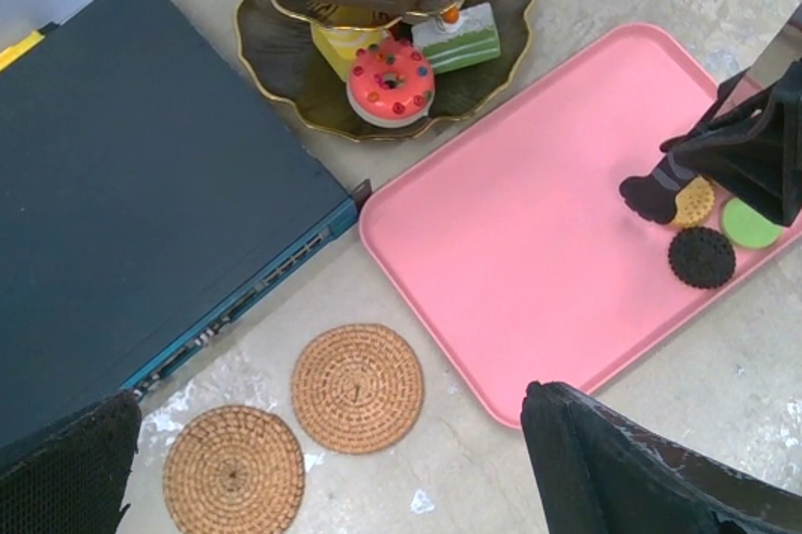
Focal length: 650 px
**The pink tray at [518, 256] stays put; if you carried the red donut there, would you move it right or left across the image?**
right

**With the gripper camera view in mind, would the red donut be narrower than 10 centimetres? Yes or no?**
Yes.

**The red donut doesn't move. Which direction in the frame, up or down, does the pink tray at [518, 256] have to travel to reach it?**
up

